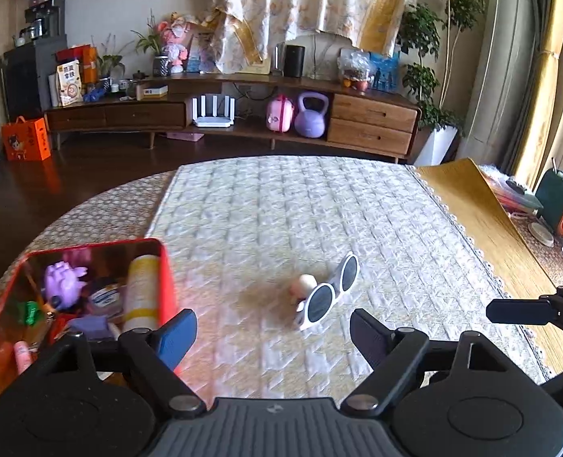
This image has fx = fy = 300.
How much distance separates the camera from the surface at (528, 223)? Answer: ~22.2 inches
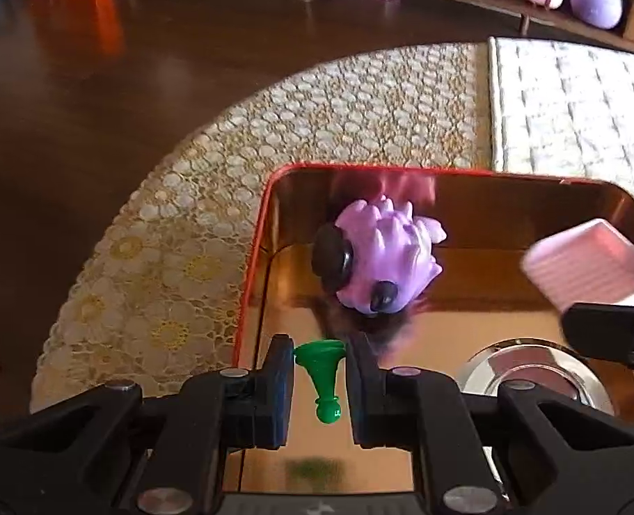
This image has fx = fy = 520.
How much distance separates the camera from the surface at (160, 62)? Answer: ~56.1 inches
